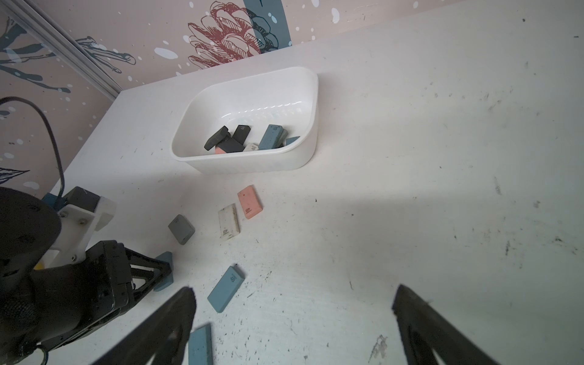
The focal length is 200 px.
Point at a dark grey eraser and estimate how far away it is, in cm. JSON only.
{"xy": [181, 227], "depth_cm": 32.2}
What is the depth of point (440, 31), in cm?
36.7
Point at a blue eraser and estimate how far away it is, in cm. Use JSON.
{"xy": [228, 285], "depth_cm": 25.7}
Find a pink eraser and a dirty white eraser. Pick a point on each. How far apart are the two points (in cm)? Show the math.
Pink eraser: pixel (248, 198), depth: about 31.0 cm
Dirty white eraser: pixel (228, 214), depth: about 30.7 cm
Gap in the image plane: about 3.7 cm
Depth gap = 31.0 - 30.7 = 0.3 cm
Total distance = sqrt(gap in the image plane^2 + depth gap^2) = sqrt(3.7^2 + 0.3^2) = 3.7 cm
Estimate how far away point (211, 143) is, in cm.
34.4
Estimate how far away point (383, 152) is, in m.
0.29
